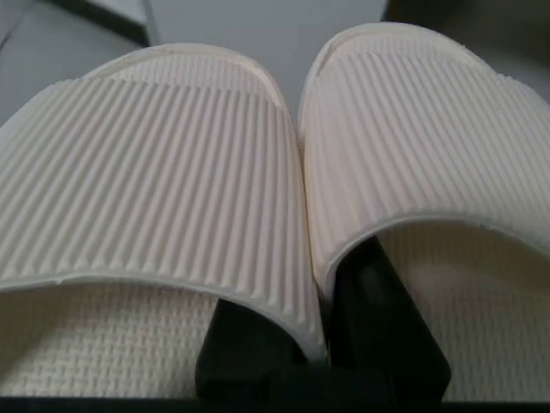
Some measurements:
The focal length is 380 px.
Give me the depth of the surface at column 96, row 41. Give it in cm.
The surface at column 96, row 41 sits about 96.9cm away.

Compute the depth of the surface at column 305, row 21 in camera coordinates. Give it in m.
0.350m from the camera.

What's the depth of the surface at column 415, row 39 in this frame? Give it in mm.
Close to 169mm.

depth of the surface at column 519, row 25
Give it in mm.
I'd say 493mm.

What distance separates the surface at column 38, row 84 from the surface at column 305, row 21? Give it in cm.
It comes to 83.7cm.

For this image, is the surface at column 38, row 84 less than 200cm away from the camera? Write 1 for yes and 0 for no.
1

